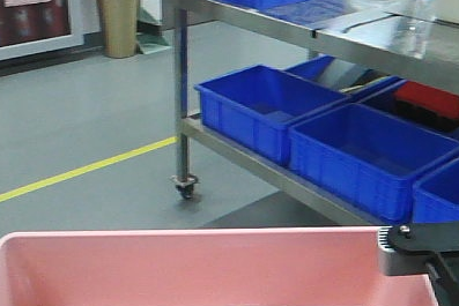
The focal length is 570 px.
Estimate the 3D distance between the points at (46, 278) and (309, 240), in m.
0.22
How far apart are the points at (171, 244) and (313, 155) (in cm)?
138.5
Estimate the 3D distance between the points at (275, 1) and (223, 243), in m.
1.47
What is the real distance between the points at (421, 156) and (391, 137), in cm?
11.2
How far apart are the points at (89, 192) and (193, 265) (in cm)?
208.3
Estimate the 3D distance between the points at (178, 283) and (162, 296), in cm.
2.3
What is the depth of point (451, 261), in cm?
33.8
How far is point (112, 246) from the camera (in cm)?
44.4
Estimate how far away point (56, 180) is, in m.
2.51
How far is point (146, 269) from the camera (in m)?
0.47
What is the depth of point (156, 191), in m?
2.48
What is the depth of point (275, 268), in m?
0.47
